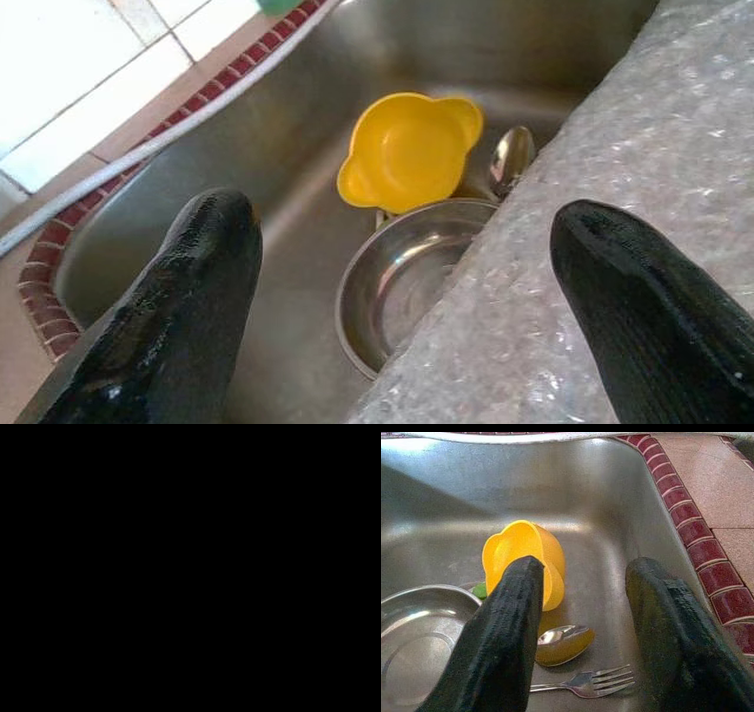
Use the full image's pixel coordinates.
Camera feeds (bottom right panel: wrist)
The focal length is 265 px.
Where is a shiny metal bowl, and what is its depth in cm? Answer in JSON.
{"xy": [406, 643], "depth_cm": 28.6}
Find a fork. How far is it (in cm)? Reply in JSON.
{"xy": [588, 683], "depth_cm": 25.5}
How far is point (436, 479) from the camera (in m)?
0.35
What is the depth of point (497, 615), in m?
0.06
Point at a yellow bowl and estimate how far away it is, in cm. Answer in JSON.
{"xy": [516, 540], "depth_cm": 32.2}
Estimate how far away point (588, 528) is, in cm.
37.2
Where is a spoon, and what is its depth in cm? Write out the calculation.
Location: (564, 639)
Opposite edges: (559, 627), (569, 660)
Size in the image = sqrt((569 - 559)**2 + (660 - 627)**2) = 34 px
Real size ~ 3.3 cm
Distance from the camera = focal length * real size / size in the image = 265 * 3.3 / 34 = 25.7 cm
